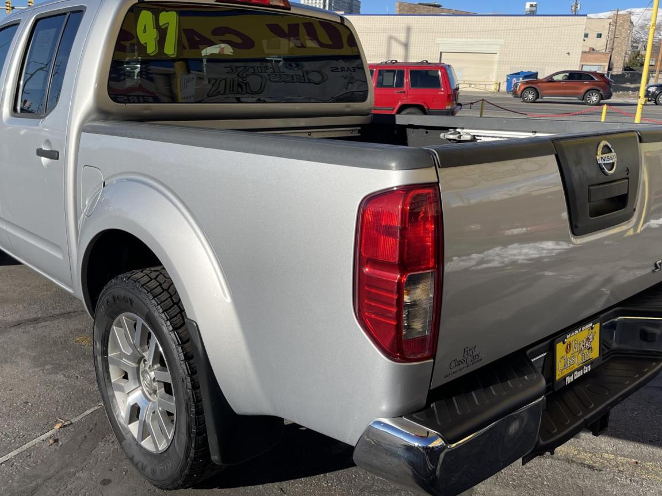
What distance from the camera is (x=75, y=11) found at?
321 centimetres

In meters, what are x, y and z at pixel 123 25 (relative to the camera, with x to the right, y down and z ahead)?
(-0.99, -1.06, 3.03)

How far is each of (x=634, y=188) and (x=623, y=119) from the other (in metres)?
22.4

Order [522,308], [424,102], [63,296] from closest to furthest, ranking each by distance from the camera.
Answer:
[522,308]
[63,296]
[424,102]

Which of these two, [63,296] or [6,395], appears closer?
[6,395]

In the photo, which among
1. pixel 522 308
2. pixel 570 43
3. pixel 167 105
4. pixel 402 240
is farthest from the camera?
pixel 570 43

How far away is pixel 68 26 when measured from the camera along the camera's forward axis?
3217mm

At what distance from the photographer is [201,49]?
3.42 meters

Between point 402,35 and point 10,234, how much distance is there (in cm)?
5411

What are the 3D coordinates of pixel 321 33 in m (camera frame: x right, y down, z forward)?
(-0.06, -1.35, 4.05)

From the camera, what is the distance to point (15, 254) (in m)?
3.78

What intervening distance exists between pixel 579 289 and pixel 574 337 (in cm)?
20

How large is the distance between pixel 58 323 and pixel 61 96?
177 cm

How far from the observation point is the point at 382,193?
1719 mm

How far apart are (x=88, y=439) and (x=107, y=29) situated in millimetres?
1906

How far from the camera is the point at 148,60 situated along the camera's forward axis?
10.4 feet

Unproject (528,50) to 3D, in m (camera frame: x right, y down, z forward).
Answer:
(16.04, -16.08, 53.00)

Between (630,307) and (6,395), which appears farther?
(6,395)

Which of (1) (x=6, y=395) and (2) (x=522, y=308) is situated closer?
(2) (x=522, y=308)

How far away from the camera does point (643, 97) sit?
610 inches

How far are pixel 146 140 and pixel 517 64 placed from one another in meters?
55.2

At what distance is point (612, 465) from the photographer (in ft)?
9.75

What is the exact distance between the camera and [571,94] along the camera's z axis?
33750 millimetres
